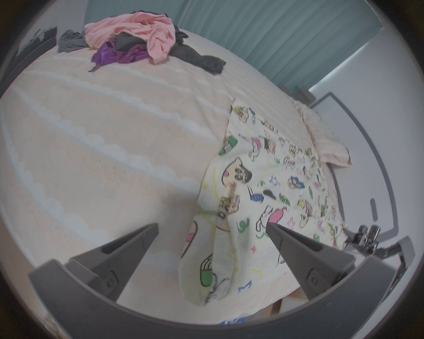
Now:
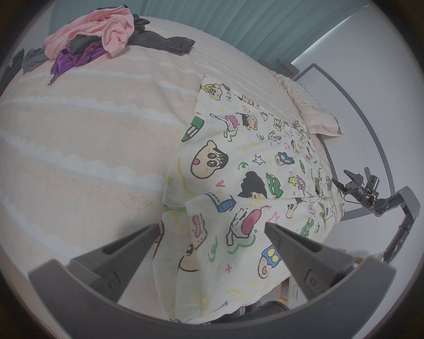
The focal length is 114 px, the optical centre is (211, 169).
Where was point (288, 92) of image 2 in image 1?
[303, 119]
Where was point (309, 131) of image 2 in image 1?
[320, 159]
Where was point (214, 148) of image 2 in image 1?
[240, 165]
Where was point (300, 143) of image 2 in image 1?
[311, 170]
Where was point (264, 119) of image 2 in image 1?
[281, 145]
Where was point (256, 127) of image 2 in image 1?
[274, 151]
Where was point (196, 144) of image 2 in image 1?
[227, 158]
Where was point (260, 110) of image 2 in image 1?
[279, 136]
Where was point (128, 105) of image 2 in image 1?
[172, 113]
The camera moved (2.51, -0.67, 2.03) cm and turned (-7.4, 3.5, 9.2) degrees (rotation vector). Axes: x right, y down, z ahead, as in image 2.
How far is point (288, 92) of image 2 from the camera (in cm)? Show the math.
In image 1: (303, 119)
Lens distortion: too large to triangulate
Depth by eye ~ 65.0 cm
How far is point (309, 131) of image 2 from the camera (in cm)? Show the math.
In image 1: (320, 159)
Lens distortion: too large to triangulate
Depth by eye ~ 53.7 cm
